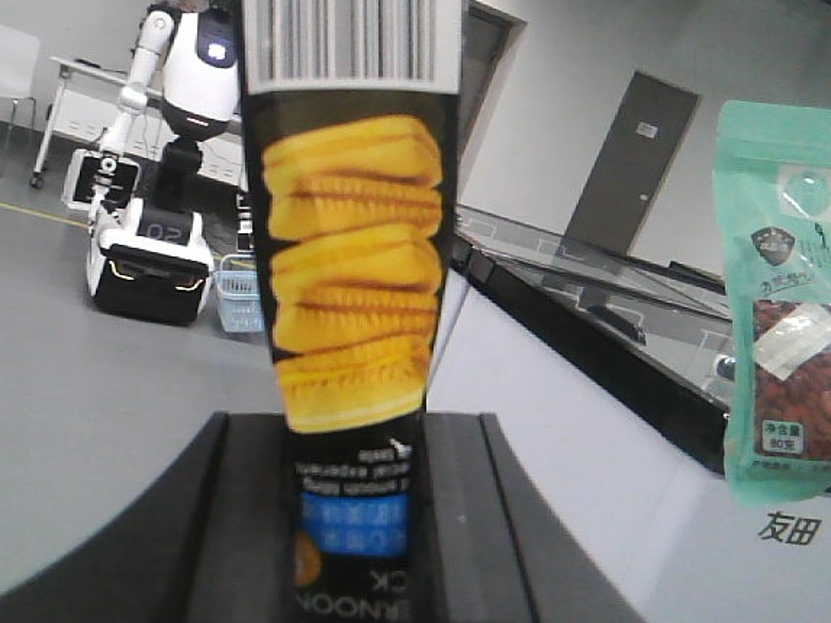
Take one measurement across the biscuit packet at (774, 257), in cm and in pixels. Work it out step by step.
True span: about 17.5 cm
Opposite edges: (774, 105), (774, 502)
Span in pixels = 502 - 105 = 397 px
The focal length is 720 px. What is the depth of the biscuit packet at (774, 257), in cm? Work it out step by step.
Distance from the camera = focal length * true span / span in pixels = 720 * 17.5 / 397 = 31.7 cm
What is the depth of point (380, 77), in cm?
8.0
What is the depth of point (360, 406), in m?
0.09
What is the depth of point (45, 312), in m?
2.54
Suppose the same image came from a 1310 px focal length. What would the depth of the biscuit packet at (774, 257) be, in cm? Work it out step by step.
Distance from the camera = focal length * true span / span in pixels = 1310 * 17.5 / 397 = 57.7 cm
